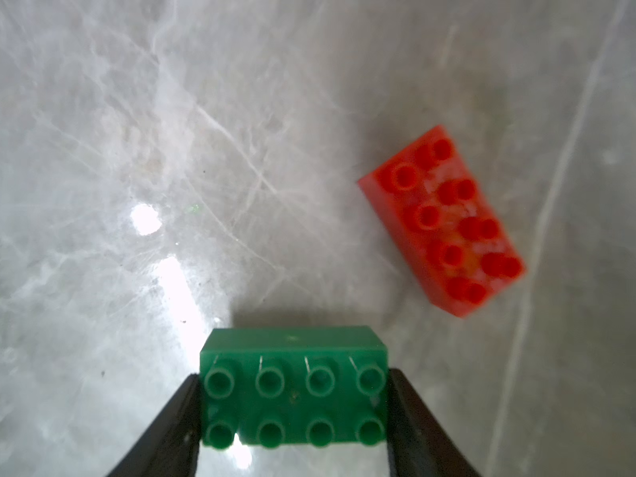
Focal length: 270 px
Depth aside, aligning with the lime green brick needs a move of 4 millimetres to the right and 10 millimetres up.
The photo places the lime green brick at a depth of 86 millimetres.
